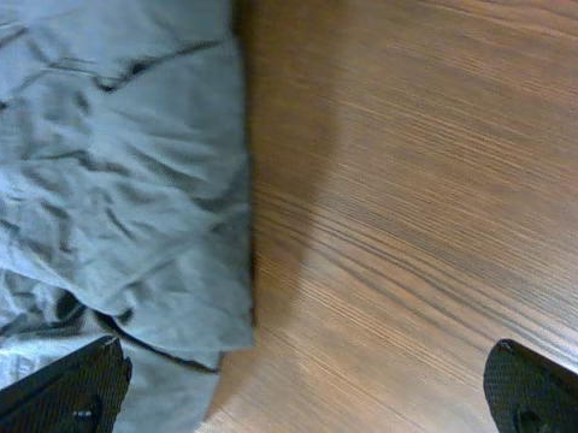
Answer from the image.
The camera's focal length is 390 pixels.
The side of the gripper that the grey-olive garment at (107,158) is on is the left.
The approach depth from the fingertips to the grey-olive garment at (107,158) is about 16.6 cm.
